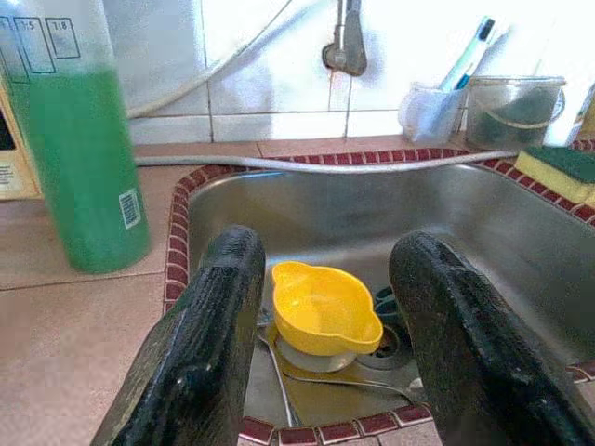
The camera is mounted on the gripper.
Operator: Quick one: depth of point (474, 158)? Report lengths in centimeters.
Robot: ~49.0 centimeters
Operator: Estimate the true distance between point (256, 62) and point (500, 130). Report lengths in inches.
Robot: ~12.8 inches
